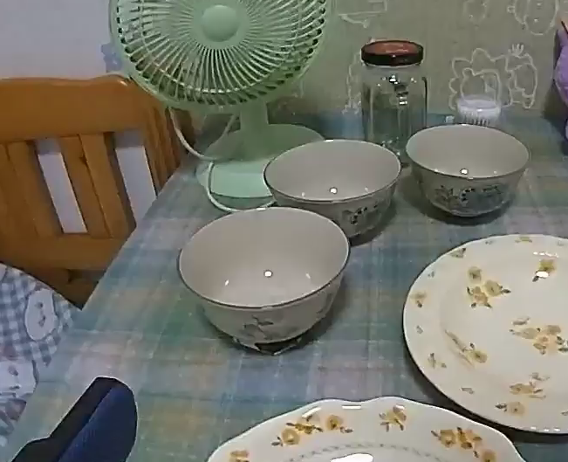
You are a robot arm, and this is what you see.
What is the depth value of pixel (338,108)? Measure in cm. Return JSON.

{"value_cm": 74.7}

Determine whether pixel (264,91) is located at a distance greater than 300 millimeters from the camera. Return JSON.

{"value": true}

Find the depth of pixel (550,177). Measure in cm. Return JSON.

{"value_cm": 57.1}

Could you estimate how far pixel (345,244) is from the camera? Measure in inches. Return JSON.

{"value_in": 15.3}

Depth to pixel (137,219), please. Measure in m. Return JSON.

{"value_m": 0.907}

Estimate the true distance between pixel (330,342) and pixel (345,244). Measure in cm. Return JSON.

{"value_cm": 7.7}

